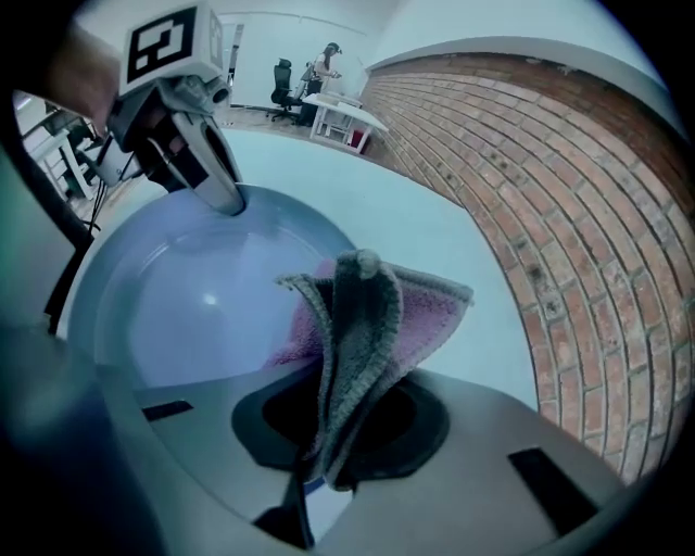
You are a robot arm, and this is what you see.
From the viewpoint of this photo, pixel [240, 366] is 10.1 cm away.
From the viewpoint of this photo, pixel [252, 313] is 12.1 cm away.
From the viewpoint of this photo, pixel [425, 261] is 23.5 cm away.
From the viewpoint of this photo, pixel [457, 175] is 52.5 cm away.
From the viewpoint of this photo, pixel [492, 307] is 25.7 cm away.
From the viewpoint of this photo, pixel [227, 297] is 11.8 cm away.
